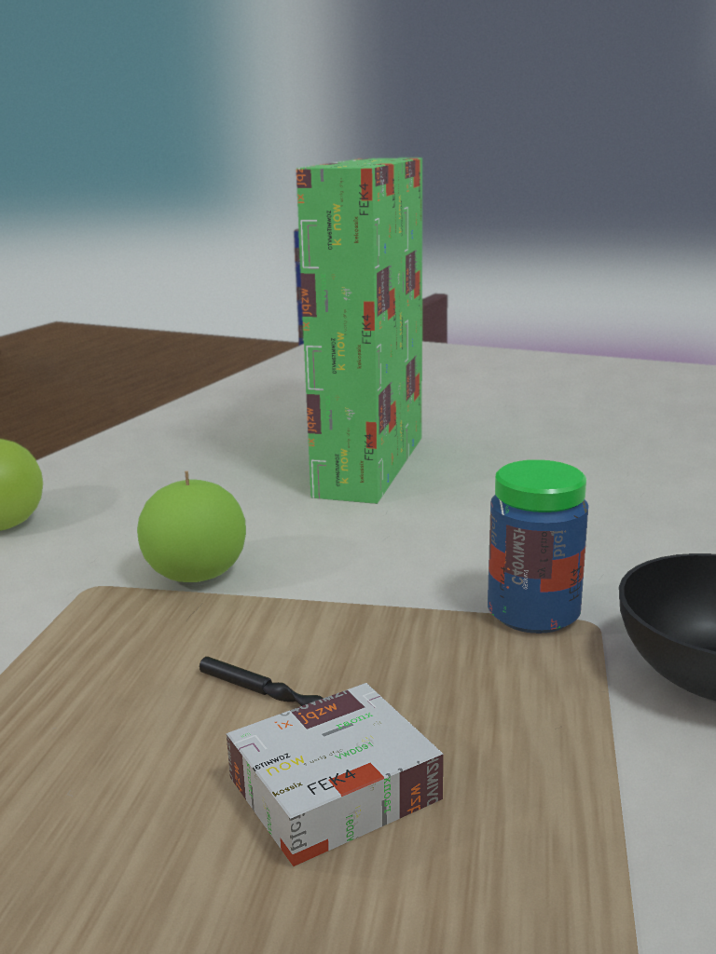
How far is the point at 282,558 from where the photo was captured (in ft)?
2.285

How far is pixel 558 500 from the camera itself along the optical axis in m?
0.548

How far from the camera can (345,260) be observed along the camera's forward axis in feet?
2.372

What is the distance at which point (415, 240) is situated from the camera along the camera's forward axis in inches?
33.54

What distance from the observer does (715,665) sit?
1.549 feet

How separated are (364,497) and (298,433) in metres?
0.209

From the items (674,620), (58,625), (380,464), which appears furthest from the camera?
(380,464)

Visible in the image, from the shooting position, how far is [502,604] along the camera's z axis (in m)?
0.582

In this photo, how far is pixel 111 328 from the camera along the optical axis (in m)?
6.145

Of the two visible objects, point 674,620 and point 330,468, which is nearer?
point 674,620

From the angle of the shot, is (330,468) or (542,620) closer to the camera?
(542,620)

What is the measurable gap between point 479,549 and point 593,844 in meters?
0.311

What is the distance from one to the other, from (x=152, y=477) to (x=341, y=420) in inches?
8.23

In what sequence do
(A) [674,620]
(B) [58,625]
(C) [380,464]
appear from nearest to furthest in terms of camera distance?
(A) [674,620] → (B) [58,625] → (C) [380,464]

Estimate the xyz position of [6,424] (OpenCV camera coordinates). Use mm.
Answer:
(-1606, -240, 4171)

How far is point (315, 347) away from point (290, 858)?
44.7cm

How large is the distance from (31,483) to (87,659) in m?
0.225

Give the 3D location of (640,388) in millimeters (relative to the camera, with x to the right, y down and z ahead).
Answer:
(342, -107, 1110)

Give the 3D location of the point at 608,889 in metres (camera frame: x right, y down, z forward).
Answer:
(0.106, 0.175, 0.389)

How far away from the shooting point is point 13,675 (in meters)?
0.552

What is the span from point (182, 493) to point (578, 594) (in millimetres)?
275

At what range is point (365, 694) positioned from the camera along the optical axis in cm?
47.7
